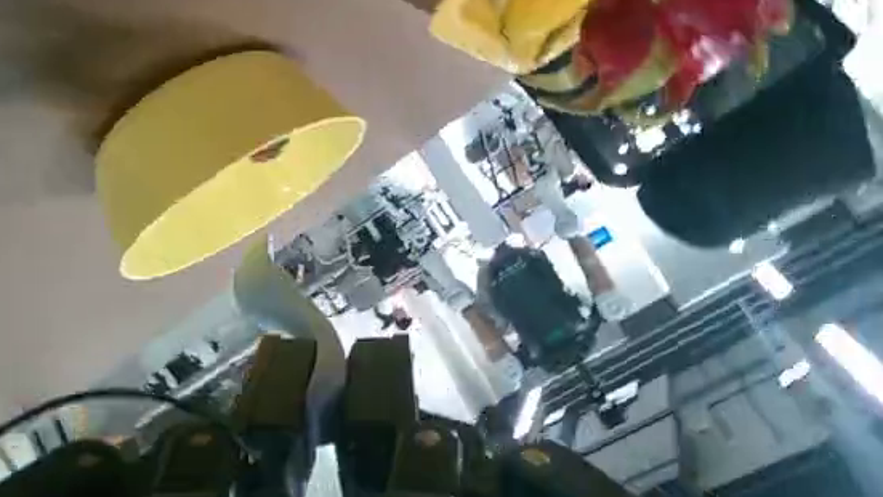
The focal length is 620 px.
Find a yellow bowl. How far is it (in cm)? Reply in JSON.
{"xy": [218, 151], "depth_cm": 21.2}
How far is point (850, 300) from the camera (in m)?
5.71
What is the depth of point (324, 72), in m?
0.32
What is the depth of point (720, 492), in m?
5.00
